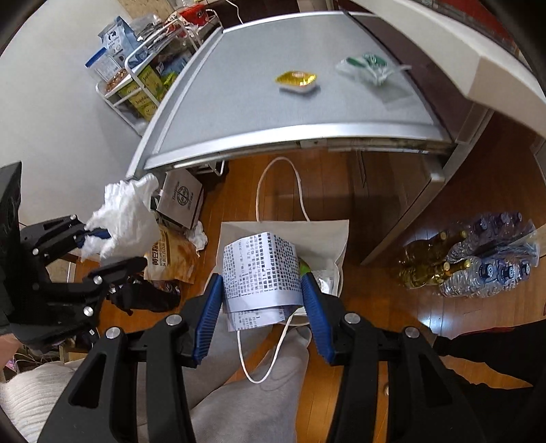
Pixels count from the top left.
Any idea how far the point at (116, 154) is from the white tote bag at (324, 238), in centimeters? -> 77.5 cm
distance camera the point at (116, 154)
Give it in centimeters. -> 62.4 cm
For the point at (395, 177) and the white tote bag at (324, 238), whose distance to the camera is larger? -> the white tote bag at (324, 238)
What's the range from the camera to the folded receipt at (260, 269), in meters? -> 0.101 m
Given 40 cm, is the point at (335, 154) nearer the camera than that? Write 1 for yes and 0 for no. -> 0
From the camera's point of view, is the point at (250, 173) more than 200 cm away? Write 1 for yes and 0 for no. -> 0
